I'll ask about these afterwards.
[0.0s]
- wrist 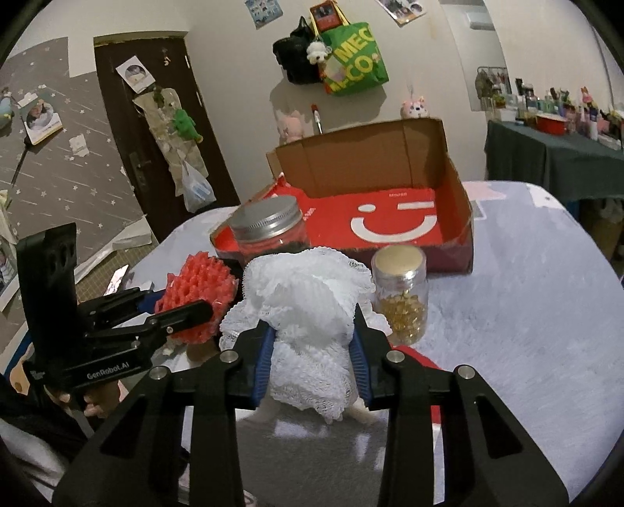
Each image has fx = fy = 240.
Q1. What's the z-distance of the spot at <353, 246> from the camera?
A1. 12.7 inches or so.

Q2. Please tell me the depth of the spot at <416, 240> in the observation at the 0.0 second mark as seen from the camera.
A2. I'd estimate 11.5 inches.

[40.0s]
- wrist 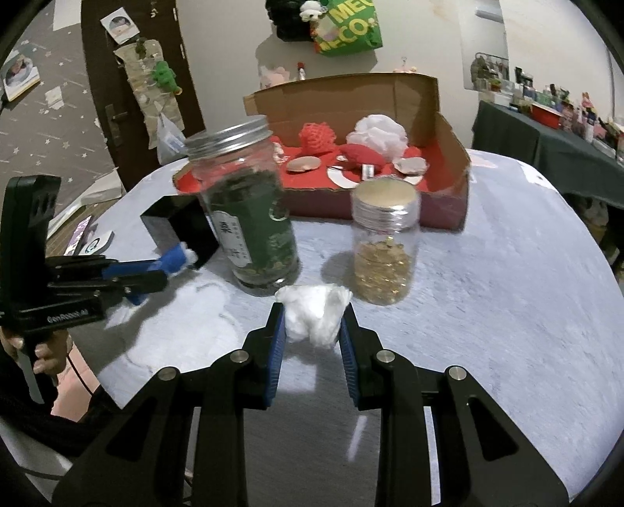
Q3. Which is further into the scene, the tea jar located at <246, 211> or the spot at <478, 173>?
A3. The farther one is the spot at <478, 173>.

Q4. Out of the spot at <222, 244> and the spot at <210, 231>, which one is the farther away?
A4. The spot at <210, 231>, by depth.

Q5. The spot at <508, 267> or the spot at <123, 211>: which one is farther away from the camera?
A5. The farther one is the spot at <123, 211>.

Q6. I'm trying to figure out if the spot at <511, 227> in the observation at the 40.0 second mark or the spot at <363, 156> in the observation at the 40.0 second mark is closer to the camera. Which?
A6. The spot at <511, 227> in the observation at the 40.0 second mark is in front.

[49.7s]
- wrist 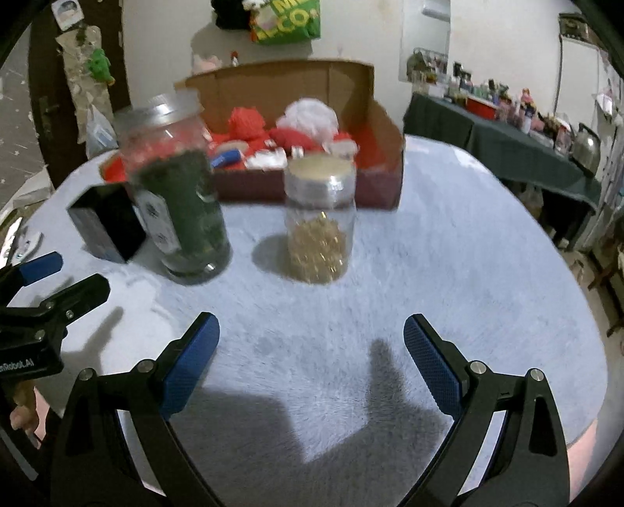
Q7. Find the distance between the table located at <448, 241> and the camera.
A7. Close to 7.5 inches.

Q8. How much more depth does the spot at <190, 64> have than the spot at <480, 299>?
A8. Roughly 33.4 inches farther from the camera.

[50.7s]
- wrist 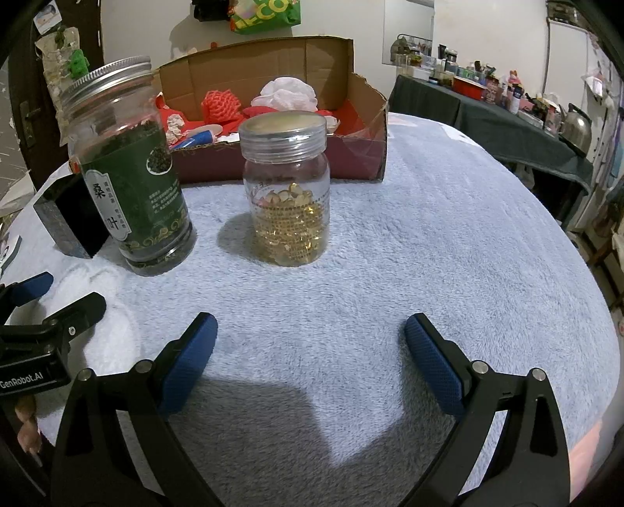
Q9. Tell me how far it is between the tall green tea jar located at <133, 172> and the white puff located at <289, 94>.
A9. They're about 10.4 inches apart.

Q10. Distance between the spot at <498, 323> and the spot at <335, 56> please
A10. It comes to 16.3 inches.

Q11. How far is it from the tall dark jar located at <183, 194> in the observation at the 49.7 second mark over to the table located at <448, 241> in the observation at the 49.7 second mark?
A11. Around 8.2 inches.

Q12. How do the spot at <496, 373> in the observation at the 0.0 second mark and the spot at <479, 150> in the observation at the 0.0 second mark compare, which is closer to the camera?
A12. The spot at <496, 373> in the observation at the 0.0 second mark is nearer the lens.

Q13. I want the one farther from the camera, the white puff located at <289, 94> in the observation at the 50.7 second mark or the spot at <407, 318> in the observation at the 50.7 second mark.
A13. The white puff located at <289, 94> in the observation at the 50.7 second mark.

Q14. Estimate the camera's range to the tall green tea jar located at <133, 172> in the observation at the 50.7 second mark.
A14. Looks like 3.6 inches.

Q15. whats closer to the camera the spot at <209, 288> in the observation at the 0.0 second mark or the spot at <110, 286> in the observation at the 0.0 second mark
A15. It looks like the spot at <209, 288> in the observation at the 0.0 second mark is nearer.

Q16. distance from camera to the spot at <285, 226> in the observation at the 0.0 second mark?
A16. Approximately 6.6 inches.

